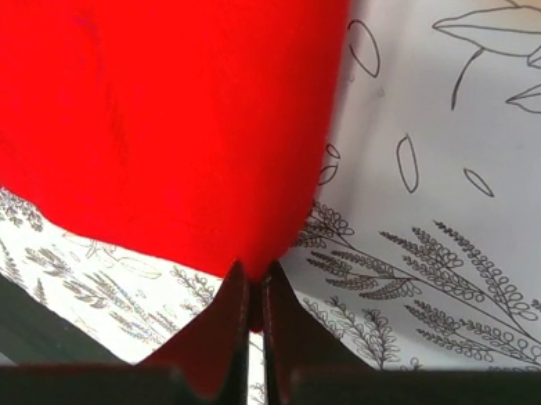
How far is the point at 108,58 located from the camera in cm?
13.2

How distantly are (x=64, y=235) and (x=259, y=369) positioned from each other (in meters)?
0.15

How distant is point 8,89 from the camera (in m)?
0.16

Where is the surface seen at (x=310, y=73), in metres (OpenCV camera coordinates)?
(0.008, -0.025, 0.104)

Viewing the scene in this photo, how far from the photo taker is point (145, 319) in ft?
0.71

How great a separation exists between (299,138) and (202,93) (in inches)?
0.98

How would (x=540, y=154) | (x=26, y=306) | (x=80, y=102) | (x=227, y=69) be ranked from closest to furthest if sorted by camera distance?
(x=540, y=154), (x=227, y=69), (x=80, y=102), (x=26, y=306)

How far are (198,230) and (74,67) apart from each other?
0.178 ft

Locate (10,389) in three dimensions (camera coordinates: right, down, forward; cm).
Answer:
(-1.6, 1.1, 3.3)

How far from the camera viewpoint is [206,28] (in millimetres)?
110

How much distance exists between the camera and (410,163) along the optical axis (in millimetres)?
107

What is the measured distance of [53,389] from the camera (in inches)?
1.30

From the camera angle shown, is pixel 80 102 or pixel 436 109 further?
pixel 80 102

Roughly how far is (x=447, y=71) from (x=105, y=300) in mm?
177

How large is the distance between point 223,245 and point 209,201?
1.5 centimetres

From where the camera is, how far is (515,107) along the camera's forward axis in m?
0.09

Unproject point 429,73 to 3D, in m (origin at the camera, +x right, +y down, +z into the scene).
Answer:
(0.028, -0.022, 0.094)

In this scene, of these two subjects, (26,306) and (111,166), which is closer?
(111,166)

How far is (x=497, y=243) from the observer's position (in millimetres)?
108

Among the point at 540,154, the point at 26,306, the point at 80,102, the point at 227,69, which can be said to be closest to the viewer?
the point at 540,154

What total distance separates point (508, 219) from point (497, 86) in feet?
0.09

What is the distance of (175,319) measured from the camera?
0.20 m

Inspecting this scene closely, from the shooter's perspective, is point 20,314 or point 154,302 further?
point 20,314
